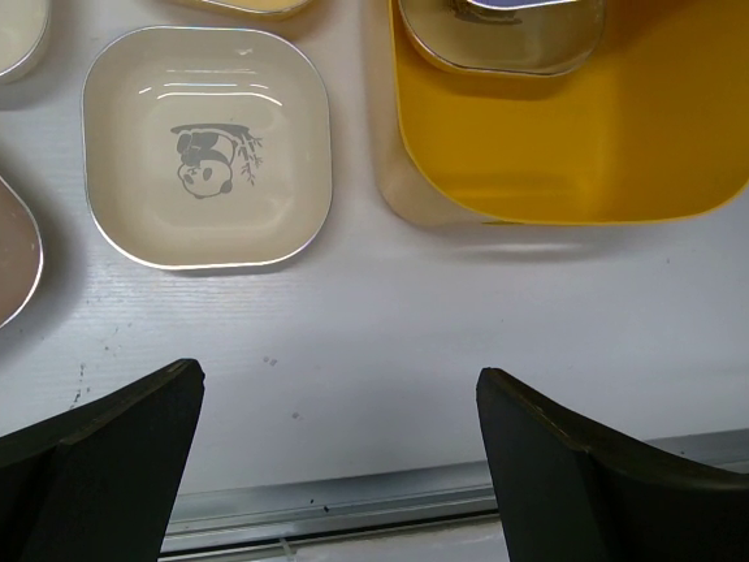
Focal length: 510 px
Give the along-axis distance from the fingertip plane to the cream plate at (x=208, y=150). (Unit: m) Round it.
The cream plate at (x=208, y=150) is 0.21 metres ahead.
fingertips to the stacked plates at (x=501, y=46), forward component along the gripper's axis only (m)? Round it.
It's 0.29 metres.
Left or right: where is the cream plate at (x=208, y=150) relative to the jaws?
For the cream plate at (x=208, y=150), it's left.
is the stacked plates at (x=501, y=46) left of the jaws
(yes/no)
No
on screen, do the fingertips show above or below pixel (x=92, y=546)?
In the picture, the fingertips are above pixel (x=92, y=546).
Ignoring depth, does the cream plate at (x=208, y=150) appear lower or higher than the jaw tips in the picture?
The cream plate at (x=208, y=150) is higher in the picture.
